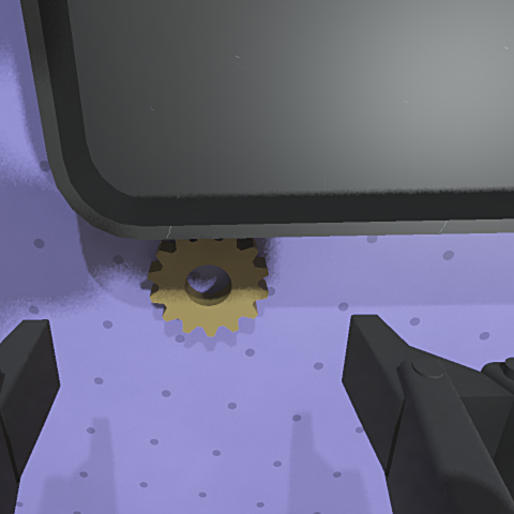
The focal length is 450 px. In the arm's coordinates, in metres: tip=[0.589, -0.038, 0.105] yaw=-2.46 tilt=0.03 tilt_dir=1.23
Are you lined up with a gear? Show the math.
Gear: at (202, 303)
Where the gripper would land: (203, 257)
Offset right in the image ≈ -0.001 m
Offset up in the image ≈ -0.013 m
Image right, in the arm's axes = (cos(yaw), sin(yaw)) = (cos(-2.46), sin(-2.46)) = (-0.777, -0.630)
Image up, in the arm's axes = (-sin(yaw), cos(yaw)) = (0.630, -0.777)
Move = offset right × image right + offset up × image up = -0.001 × (-0.777, -0.630) + (-0.013) × (0.630, -0.777) = (-0.007, 0.011) m
Target = tip + move = (0.589, -0.038) + (-0.007, 0.011) = (0.582, -0.027) m
Distance to move = √((-0.007)² + 0.011²) = 0.013 m
Lined up (within 0.02 m)? 0.013 < 0.02, so yes
